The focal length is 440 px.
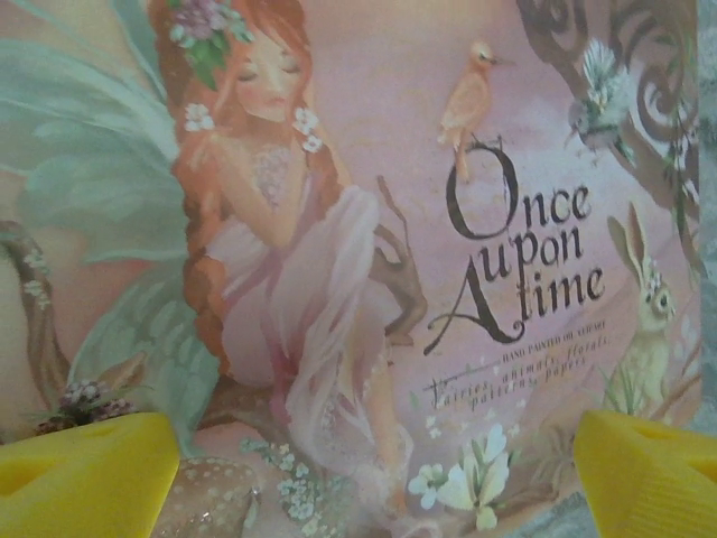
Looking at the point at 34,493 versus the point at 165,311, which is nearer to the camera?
the point at 34,493

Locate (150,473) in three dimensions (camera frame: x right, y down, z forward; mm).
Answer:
(-42, 40, 86)

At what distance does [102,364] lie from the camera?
87 millimetres

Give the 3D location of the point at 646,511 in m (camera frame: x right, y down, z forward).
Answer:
(0.046, 0.039, 0.071)

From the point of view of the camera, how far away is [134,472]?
81 millimetres

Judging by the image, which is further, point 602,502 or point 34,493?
point 602,502

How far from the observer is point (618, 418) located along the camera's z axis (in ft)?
0.273

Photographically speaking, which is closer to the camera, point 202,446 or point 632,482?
point 632,482

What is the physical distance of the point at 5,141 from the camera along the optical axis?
0.249 feet

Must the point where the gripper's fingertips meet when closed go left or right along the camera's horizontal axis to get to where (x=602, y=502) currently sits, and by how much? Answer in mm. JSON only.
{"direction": "right", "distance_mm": 44}

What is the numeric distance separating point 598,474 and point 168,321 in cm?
9.1

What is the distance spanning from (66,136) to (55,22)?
1.9 cm

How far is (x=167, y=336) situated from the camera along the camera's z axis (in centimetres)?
9.1

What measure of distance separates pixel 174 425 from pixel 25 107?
2.63 inches

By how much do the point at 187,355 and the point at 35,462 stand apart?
0.100 ft

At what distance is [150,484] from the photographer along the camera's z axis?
8.6cm

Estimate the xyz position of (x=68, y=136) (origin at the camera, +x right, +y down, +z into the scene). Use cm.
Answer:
(-5.5, -2.5, 8.1)

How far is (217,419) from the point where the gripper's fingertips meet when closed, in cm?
3.4

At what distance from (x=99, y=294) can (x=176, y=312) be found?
0.049ft

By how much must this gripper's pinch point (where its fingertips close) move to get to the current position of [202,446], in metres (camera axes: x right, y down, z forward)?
(-0.037, 0.004, 0.004)

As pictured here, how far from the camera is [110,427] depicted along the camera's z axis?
0.080 meters

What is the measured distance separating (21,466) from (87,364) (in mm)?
21

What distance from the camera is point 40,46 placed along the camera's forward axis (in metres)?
0.077

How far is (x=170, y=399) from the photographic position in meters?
0.092
